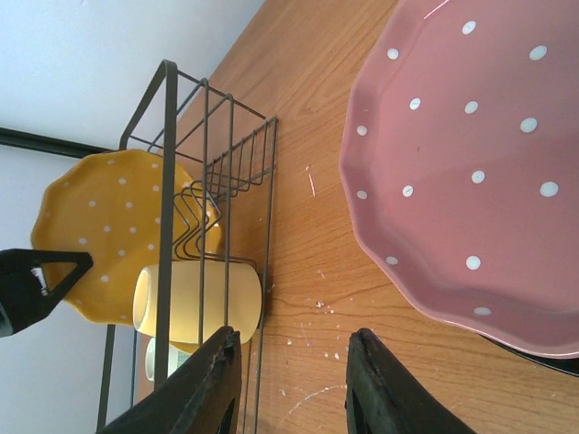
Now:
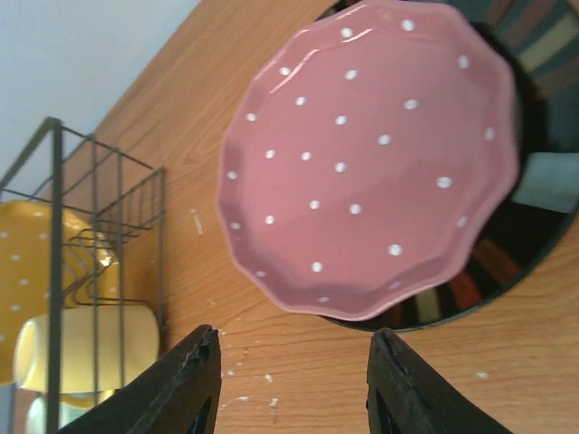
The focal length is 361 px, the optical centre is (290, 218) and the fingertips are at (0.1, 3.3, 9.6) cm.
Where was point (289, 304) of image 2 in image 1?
[428, 307]
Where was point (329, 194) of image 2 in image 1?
[506, 163]
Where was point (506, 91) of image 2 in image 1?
out of view
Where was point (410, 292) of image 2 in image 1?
out of view
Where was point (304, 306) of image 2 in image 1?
[450, 315]
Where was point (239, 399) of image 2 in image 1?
[343, 387]
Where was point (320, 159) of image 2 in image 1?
[495, 112]
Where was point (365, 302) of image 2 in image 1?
[555, 332]
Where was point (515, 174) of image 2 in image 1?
out of view
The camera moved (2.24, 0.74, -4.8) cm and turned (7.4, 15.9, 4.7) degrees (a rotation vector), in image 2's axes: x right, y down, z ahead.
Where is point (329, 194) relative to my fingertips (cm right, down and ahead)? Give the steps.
Same point in image 1: (506, 163)
Lens distortion: small
Without the rotation = (506, 163) rotated by (-7.4, -15.9, -4.7) degrees = (382, 202)
Shift in x = 382 - 329 = 53 px
Pixels from centre = 382 - 290 = 92 px
Depth = (focal length · move right - pixels from centre · move ahead) / shift = (361 · 2.24 - 92 · (-4.8)) / 53 = (808.64 - (-441.6)) / 53 = 1250.24 / 53 = 23.6 cm
Right of the camera = (x - centre x) · depth / focal length = (329 - 290) · 23.6 / 361 = 2.5 cm
Down from the camera = (y - centre y) · depth / focal length = (194 - 218) · 23.6 / 361 = -1.6 cm
From the fingertips = (right, down, depth) - fingertips = (2.5, -1.6, 23.6) - (0.1, 3.3, 9.6) = (2.4, -4.9, 14.0) cm
Between the fingers? no
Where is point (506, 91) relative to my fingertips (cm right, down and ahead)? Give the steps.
Same point in image 1: out of view, so can't triangulate
Estimated depth ≈ 16.5 cm
Right of the camera ≈ 10.1 cm
Down from the camera ≈ -5.9 cm
From the fingertips = (right, down, depth) - fingertips = (10.1, -5.9, 16.5) - (0.1, 3.3, 9.6) = (10.0, -9.2, 6.9) cm
Between the fingers? no
